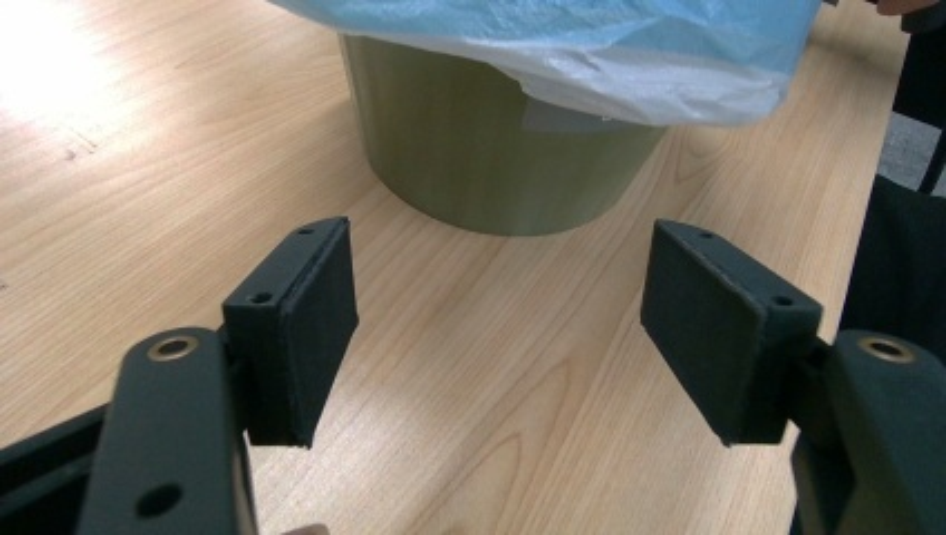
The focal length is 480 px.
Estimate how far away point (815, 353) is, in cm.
7.7
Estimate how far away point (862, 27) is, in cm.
41.9
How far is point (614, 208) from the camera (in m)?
0.26
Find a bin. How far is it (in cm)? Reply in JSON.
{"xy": [503, 146], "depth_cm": 18.5}
